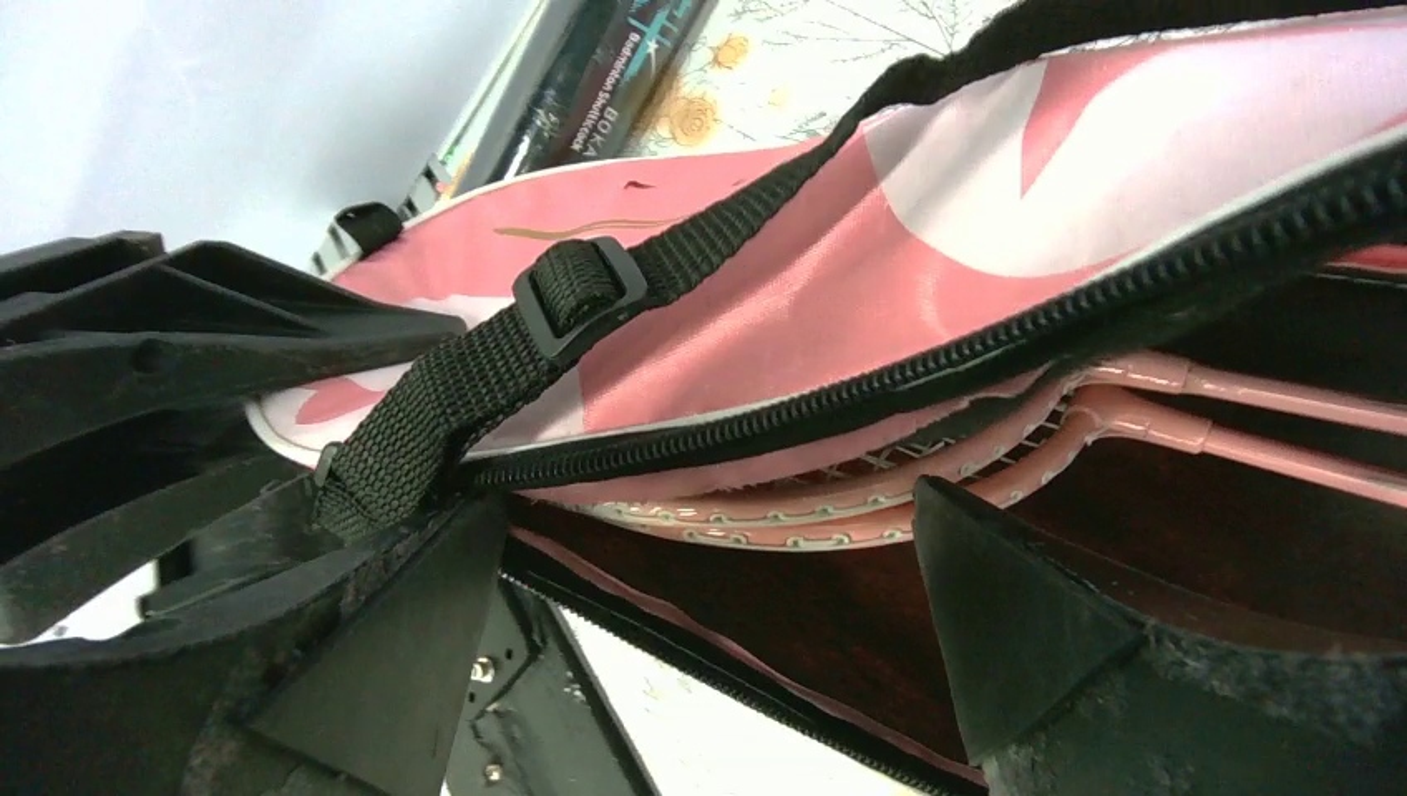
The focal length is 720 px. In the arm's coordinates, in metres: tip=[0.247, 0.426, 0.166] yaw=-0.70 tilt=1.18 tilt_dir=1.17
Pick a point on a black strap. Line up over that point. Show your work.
Black strap: at (593, 282)
Where the gripper would land: (706, 494)
Error right in the image ≈ 0.009 m (measured in the arm's xy plane; from this camera angle, the point appears left of the landing spot)
Error up in the image ≈ 0.031 m
Image right, in the arm's axes = (cos(yaw), sin(yaw)) = (cos(-0.70), sin(-0.70)) = (0.765, -0.644)
Image up, in the arm's axes = (-sin(yaw), cos(yaw)) = (0.644, 0.765)
Move = error right × image right + error up × image up = 0.009 × (0.765, -0.644) + 0.031 × (0.644, 0.765) = (0.027, 0.018) m
Goal = tip + move = (0.247, 0.426) + (0.027, 0.018) = (0.274, 0.444) m
Length of the move = √(0.027² + 0.018²) = 0.032 m
Lined up to begin with (within 0.02 m)? 0.032 ≥ 0.02, so no
